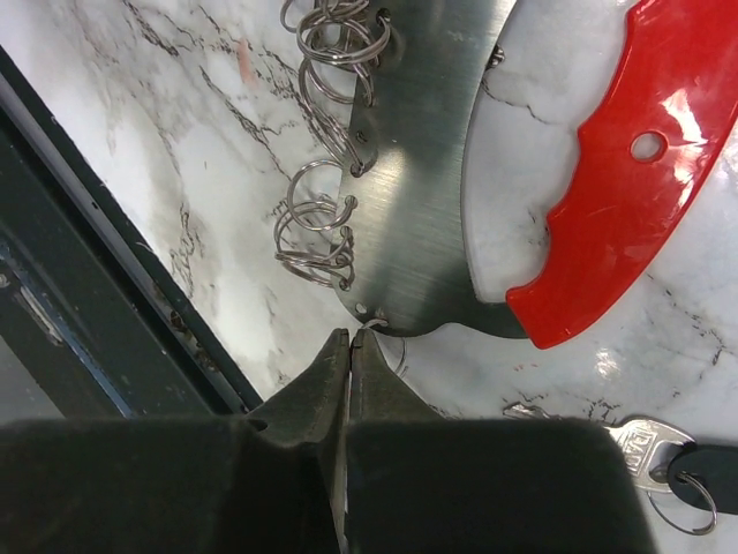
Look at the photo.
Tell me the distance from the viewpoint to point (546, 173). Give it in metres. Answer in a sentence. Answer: The distance from the camera to point (546, 173) is 0.118 m.
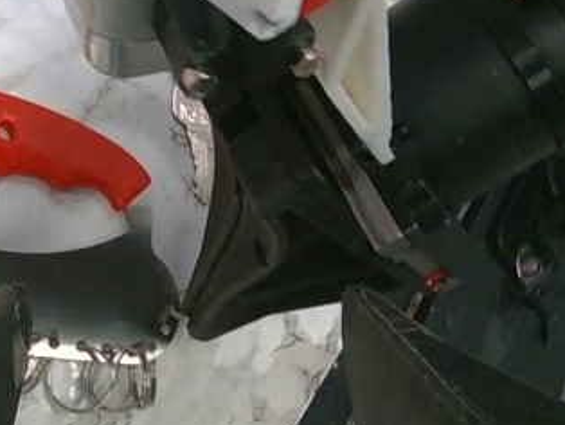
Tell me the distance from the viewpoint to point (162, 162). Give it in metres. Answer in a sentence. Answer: The distance from the camera to point (162, 162) is 0.282 m.
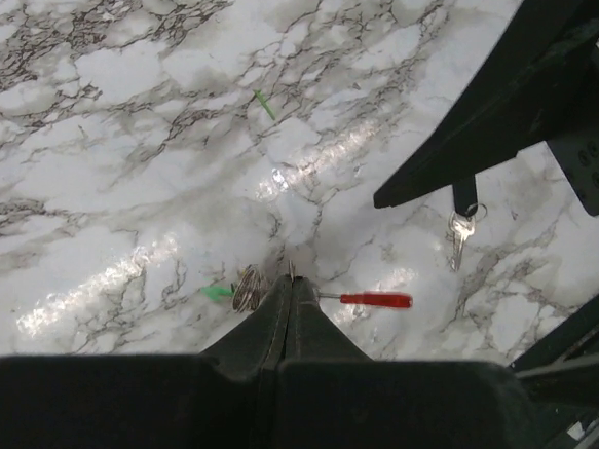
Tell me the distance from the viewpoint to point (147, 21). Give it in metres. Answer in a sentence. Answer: The distance from the camera to point (147, 21) is 0.305 m.
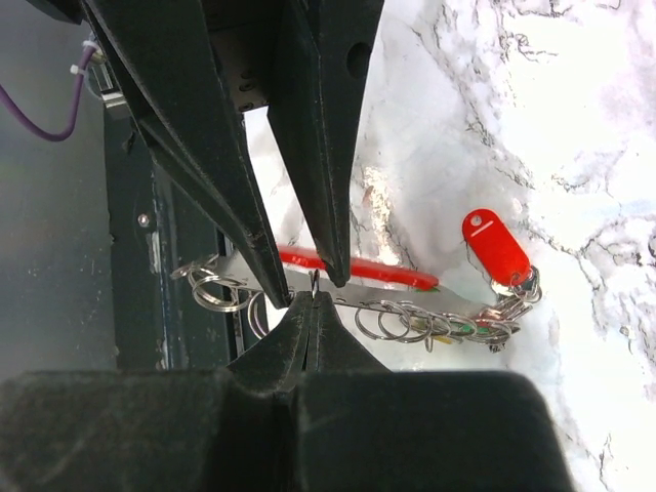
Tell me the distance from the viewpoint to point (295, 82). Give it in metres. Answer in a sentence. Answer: The distance from the camera to point (295, 82) is 0.121 m.
